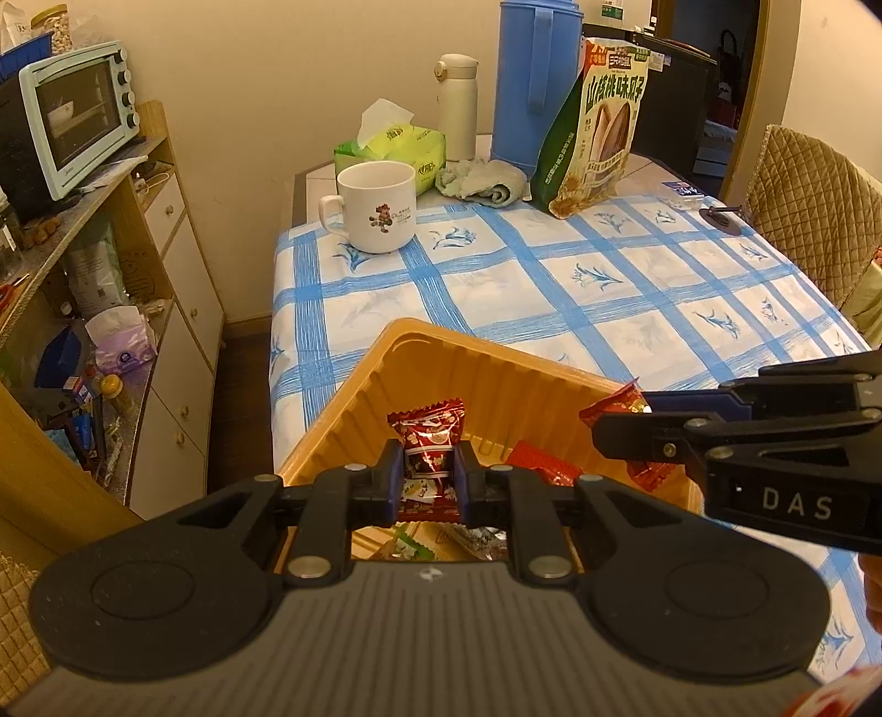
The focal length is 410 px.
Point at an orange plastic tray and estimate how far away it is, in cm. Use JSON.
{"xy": [516, 394], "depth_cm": 25.6}
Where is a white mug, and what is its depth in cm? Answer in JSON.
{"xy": [378, 192], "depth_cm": 38.4}
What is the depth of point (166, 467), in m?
0.705
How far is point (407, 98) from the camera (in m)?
1.007
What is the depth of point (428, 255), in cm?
44.4
